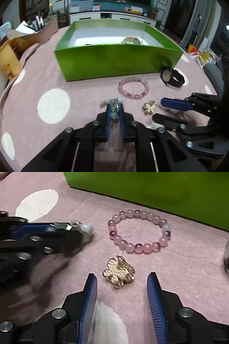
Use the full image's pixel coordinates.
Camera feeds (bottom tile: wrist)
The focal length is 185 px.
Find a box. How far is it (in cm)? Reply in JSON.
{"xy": [179, 177], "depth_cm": 14.4}
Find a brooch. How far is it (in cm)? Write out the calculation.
Position in the image: (118, 272)
Edges: (107, 262), (129, 283)
Apparent span = sqrt((129 - 107)^2 + (283 - 262)^2) = 30 px
True span: about 2.4 cm
Depth = focal length * true span / apparent span = 185 * 2.4 / 30 = 14.8 cm
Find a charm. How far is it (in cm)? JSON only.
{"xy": [85, 230], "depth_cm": 17.0}
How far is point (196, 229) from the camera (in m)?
0.165
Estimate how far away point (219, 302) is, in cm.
11.6
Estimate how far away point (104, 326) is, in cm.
12.1
